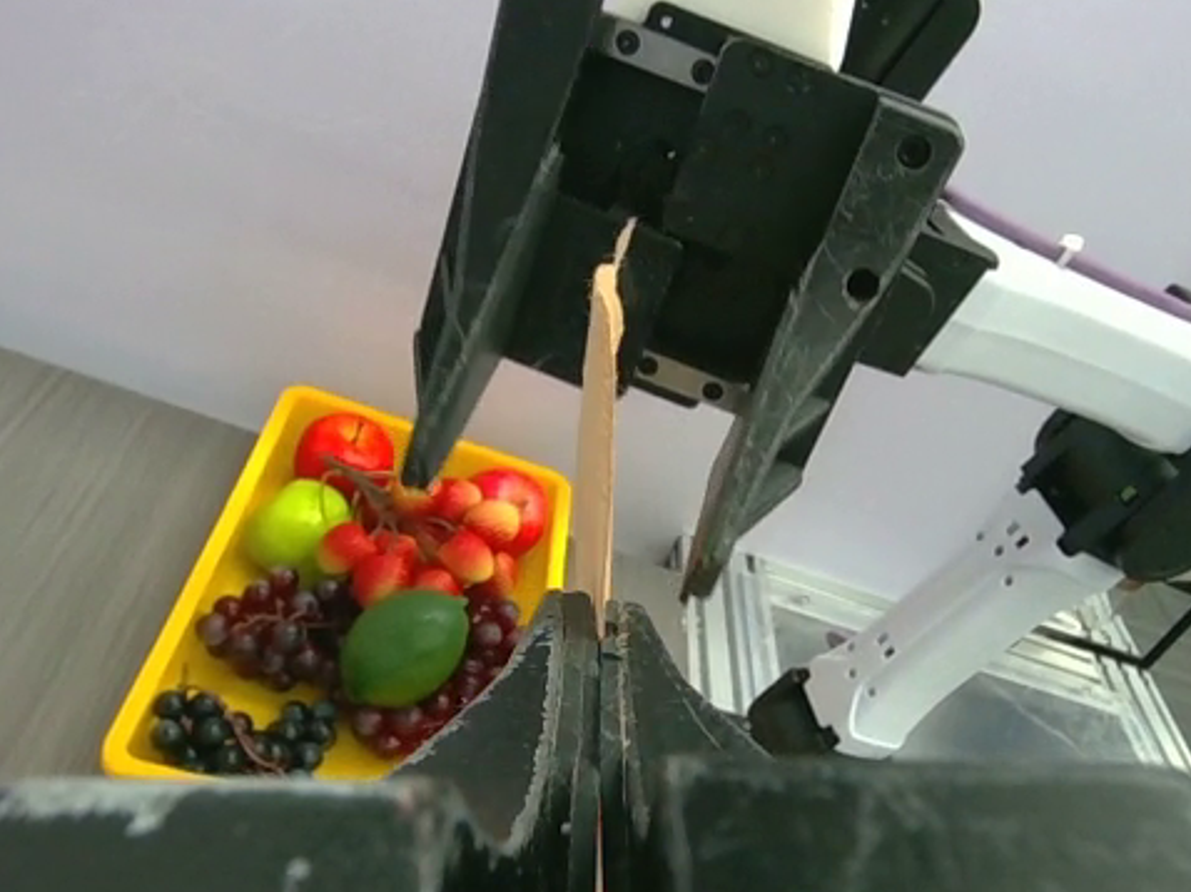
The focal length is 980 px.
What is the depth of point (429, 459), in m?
0.209
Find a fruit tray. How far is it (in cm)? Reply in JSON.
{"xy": [178, 661], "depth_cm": 58.4}
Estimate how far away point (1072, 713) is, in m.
1.002
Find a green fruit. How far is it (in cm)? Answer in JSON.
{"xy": [404, 641], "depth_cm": 59.6}
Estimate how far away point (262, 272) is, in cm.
77.7
